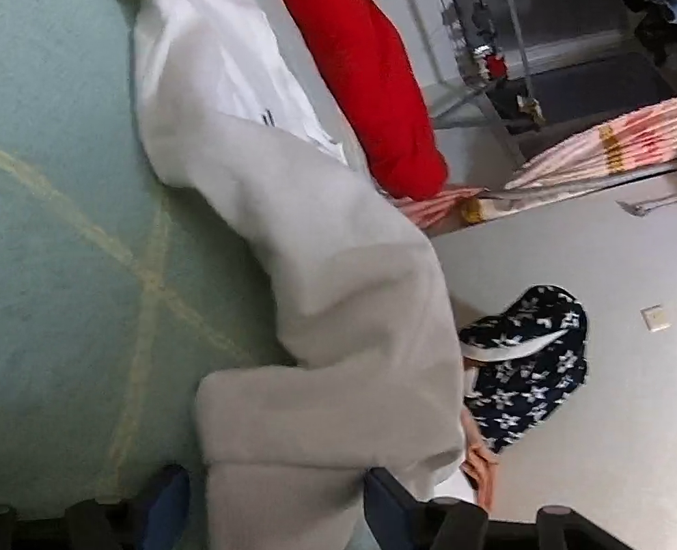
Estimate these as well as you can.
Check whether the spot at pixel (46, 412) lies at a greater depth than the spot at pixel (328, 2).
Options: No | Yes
No
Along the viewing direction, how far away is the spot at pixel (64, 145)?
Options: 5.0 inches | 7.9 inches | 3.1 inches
5.0 inches
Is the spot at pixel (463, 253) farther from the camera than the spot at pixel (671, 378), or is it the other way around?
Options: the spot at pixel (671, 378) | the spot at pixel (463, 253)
the spot at pixel (463, 253)
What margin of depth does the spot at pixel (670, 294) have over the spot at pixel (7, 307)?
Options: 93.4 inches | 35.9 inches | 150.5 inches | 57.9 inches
57.9 inches
